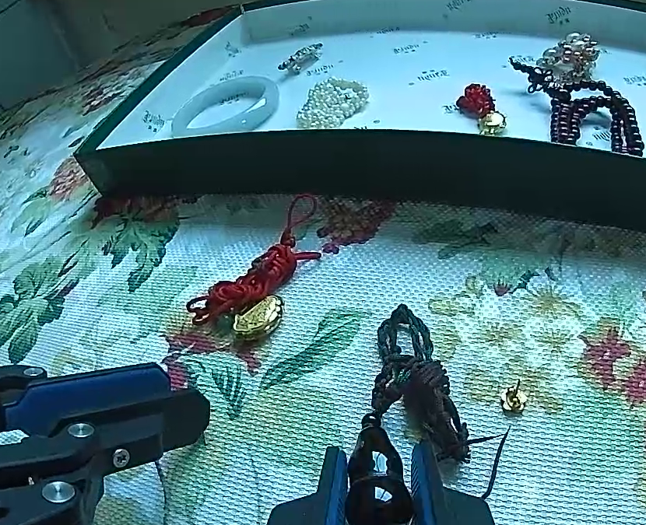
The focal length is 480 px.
Q: Find the distance between the point at [54, 208] and the camera. (Unit: centimetres) Answer in JSON.
A: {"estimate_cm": 28.6}
Q: Find the distance between the dark green tray at [414, 173] and the camera. (Unit: centimetres) Answer in JSON.
A: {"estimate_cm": 18.3}
Q: Find the distance between the small gold stud at [511, 400] and the camera. (Unit: centimetres) Answer in JSON.
A: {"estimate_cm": 12.9}
Q: Find the distance between the gold charm at [259, 317] and the camera. (Unit: centimetres) Answer in JSON.
A: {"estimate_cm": 16.7}
Q: Find the distance between the point at [563, 303] and the camera. (Unit: centimetres) Answer in JSON.
A: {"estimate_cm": 14.7}
Q: Find the distance between the point at [356, 477] and the camera. (Unit: centimetres) Answer in JSON.
A: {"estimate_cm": 11.5}
Q: camera to the point at [617, 268] distance pls
(Unit: centimetres) Answer in JSON.
A: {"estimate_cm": 15.1}
Q: How far is the point at [411, 187] from where the picture was taken in centimetres? Answer in JSON.
A: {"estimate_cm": 19.0}
